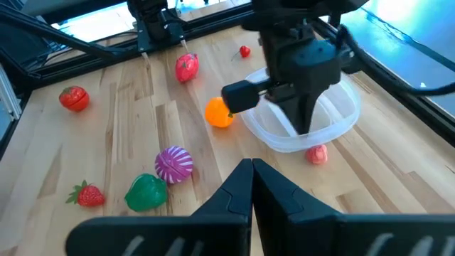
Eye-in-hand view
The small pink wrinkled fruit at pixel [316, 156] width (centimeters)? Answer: 3cm
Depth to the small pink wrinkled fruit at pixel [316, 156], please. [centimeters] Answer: 33cm
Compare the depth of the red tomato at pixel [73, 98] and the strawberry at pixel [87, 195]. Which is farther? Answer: The red tomato
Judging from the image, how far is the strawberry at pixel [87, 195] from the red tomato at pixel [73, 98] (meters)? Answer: 0.25m
